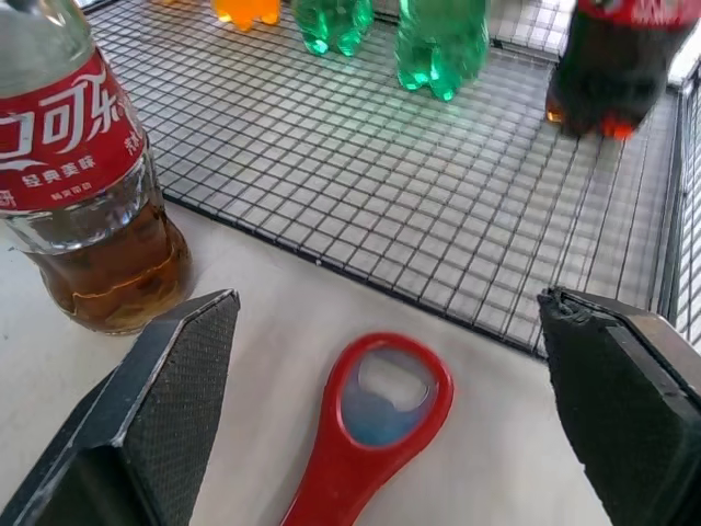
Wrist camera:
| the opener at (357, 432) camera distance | 153 mm |
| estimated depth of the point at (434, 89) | 293 mm |
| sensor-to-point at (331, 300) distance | 190 mm |
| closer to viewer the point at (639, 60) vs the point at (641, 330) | the point at (641, 330) |
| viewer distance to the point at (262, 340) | 178 mm |
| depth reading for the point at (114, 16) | 369 mm |
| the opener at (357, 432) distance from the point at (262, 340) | 54 mm |
